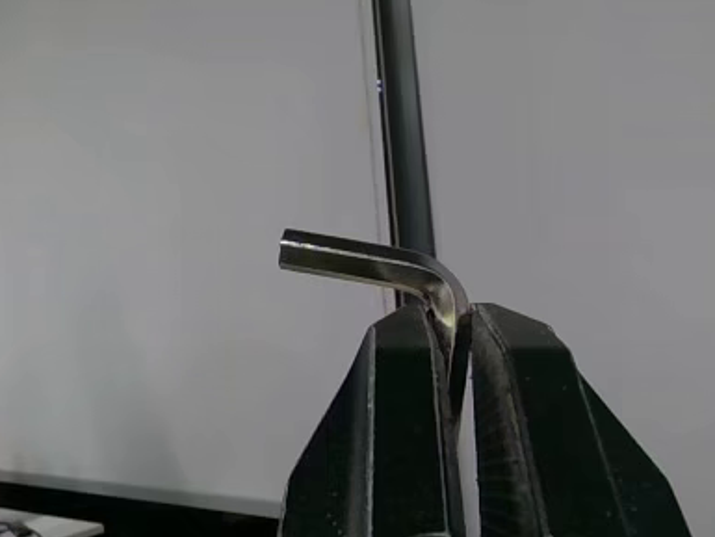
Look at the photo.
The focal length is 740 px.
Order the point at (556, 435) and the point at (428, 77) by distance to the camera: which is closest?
the point at (556, 435)

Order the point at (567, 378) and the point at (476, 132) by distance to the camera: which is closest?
the point at (567, 378)

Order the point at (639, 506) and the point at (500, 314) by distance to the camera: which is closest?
the point at (639, 506)

